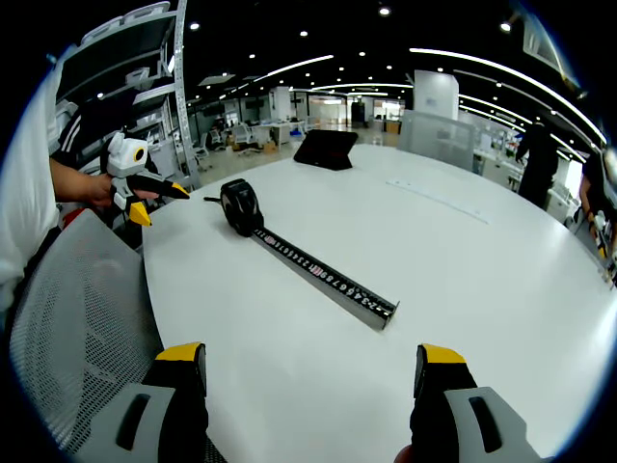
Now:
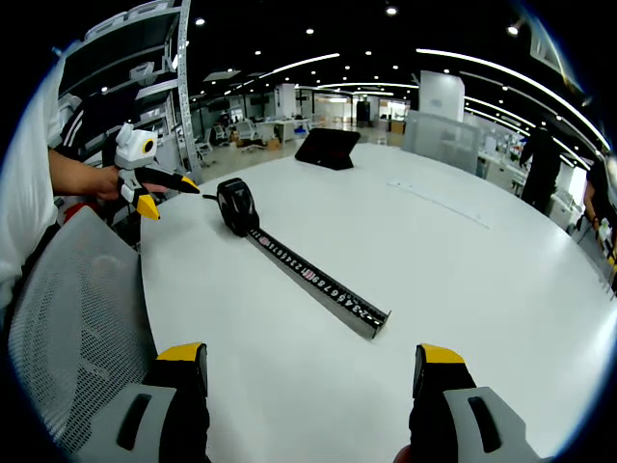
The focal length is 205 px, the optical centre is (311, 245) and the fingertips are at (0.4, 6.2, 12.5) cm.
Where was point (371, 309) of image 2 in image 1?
[379, 300]
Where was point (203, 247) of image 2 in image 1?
[207, 248]
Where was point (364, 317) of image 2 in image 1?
[374, 309]
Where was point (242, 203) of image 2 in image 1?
[246, 203]
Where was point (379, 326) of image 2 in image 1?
[388, 317]
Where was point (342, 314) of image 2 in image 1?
[351, 307]
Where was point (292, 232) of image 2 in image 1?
[296, 230]
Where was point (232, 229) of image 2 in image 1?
[237, 229]
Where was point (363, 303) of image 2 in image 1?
[372, 295]
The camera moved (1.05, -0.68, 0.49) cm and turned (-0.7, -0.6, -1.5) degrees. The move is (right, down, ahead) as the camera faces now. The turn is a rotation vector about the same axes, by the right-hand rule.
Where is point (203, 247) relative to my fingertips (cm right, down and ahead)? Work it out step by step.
Same point in image 1: (207, 248)
Lens distortion: small
Corrected for the turn = (207, 248) rotated by (0.7, 0.6, 1.5) degrees = (210, 243)
Disparity in x = 210 − 203 = 7 px, too small to triangulate
Depth ≈ 30.0 cm
Right of the camera ≈ -17.4 cm
Down from the camera ≈ 0.3 cm
From the fingertips = (right, down, depth) − fingertips = (-17.4, 0.3, 30.0) − (0.4, 6.2, 12.5) = (-17.8, -5.9, 17.5) cm
Between the fingers? no
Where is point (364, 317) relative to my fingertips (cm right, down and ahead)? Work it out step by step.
Same point in image 1: (374, 309)
Lens distortion: small
Corrected for the turn = (374, 309) rotated by (0.7, 0.6, 1.5) degrees = (374, 308)
Disparity in x = 374 − 364 = 10 px
Pixels from centre = 374 − 311 = 63 px
Depth = (focal length × move right − pixels from centre × move ahead) ÷ disparity = (205 × 1.05 − 63 × 0.49) ÷ 10 = (215.25 − 30.87) ÷ 10 = 184.38 ÷ 10 = 18.4 cm
Right of the camera ≈ 5.2 cm
Down from the camera ≈ 7.0 cm
From the fingertips = (right, down, depth) − fingertips = (5.2, 7.0, 18.4) − (0.4, 6.2, 12.5) = (4.8, 0.8, 5.9) cm
Between the fingers? no
